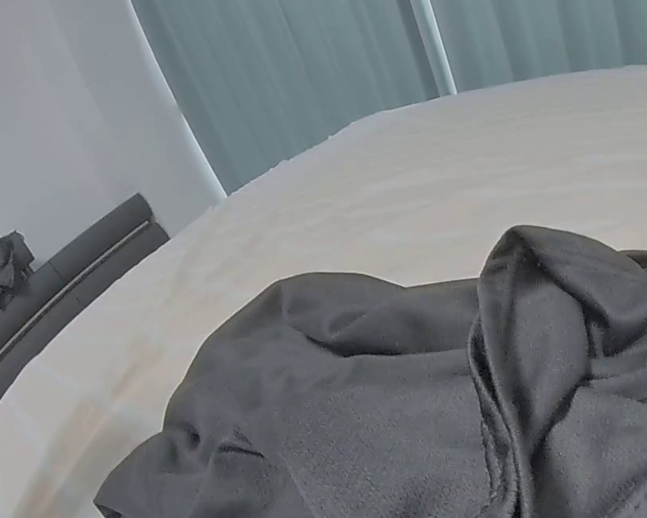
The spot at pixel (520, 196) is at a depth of 1.1 feet.
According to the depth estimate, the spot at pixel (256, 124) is 7.4 feet from the camera.
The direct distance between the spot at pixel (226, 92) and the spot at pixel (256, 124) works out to 0.8 feet.
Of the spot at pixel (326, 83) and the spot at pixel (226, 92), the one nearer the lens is the spot at pixel (326, 83).
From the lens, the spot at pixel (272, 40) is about 6.3 feet away.
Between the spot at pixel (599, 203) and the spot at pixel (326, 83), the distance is 5.9 feet.
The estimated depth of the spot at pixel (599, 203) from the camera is 0.9 feet.
